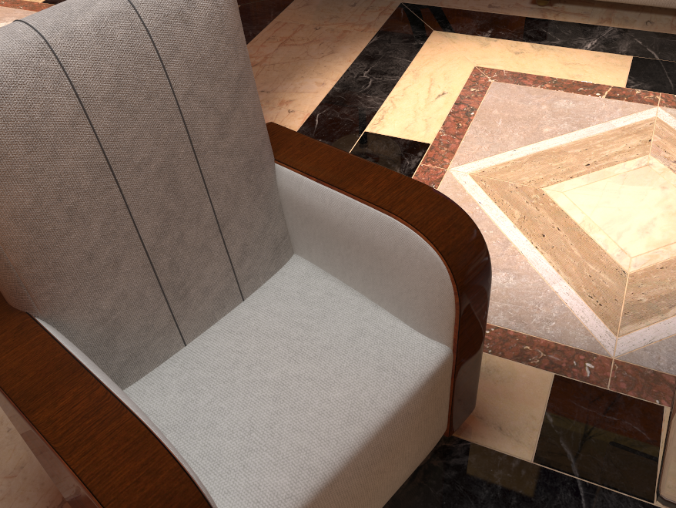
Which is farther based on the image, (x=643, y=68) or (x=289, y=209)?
(x=643, y=68)

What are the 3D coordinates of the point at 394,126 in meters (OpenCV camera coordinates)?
(0.20, -0.45, 2.41)

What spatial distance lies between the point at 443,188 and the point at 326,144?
0.86m

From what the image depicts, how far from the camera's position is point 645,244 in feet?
6.29

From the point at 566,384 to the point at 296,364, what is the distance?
0.73 meters

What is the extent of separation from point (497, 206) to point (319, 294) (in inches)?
36.3

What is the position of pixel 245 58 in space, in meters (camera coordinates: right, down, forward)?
(-0.16, -0.34, 1.18)

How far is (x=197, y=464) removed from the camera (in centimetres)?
110

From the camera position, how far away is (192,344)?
128cm

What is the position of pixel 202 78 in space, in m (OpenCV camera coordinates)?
(-0.22, -0.29, 1.10)

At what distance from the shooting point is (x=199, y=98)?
1112mm

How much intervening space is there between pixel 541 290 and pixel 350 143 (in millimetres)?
865

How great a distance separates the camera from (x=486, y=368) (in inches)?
65.0

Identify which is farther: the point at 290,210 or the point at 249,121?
the point at 290,210

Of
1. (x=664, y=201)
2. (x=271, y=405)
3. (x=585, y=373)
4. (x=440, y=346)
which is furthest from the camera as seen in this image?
(x=664, y=201)

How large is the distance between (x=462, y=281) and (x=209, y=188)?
1.53 feet

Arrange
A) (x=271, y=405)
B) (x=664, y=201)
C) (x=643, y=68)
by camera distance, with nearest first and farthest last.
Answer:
(x=271, y=405) → (x=664, y=201) → (x=643, y=68)

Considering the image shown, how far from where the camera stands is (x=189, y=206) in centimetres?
117

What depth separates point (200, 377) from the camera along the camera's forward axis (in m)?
1.21

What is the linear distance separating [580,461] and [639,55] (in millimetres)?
1808

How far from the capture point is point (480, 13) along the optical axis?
2997 millimetres

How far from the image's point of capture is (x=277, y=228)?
4.50ft
